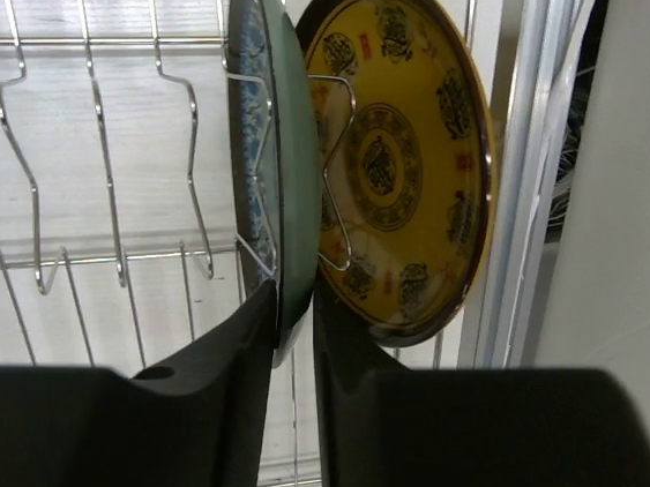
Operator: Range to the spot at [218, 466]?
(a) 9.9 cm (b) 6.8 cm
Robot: b
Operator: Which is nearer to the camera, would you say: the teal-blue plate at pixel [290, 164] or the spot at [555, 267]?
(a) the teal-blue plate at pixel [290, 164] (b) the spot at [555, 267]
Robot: a
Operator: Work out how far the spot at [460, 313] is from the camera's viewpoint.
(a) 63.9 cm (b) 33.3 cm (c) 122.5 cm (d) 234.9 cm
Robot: b
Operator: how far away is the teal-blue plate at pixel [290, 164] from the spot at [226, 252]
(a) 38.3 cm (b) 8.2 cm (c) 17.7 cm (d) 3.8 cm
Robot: c
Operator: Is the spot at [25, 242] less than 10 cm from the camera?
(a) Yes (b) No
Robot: b
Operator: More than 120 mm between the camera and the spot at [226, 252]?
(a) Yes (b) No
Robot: a
